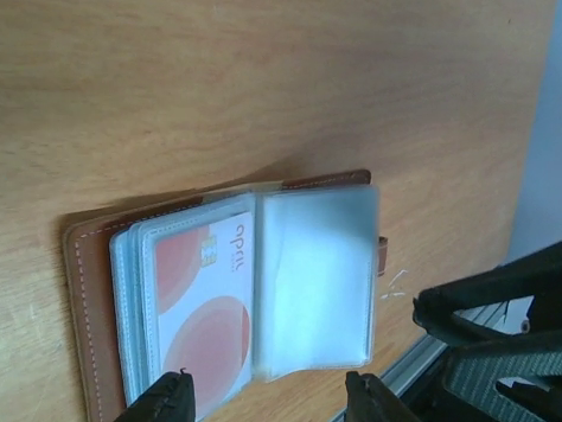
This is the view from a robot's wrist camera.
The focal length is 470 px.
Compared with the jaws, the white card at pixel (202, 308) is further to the left in the image.
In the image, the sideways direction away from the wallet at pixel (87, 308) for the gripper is right.
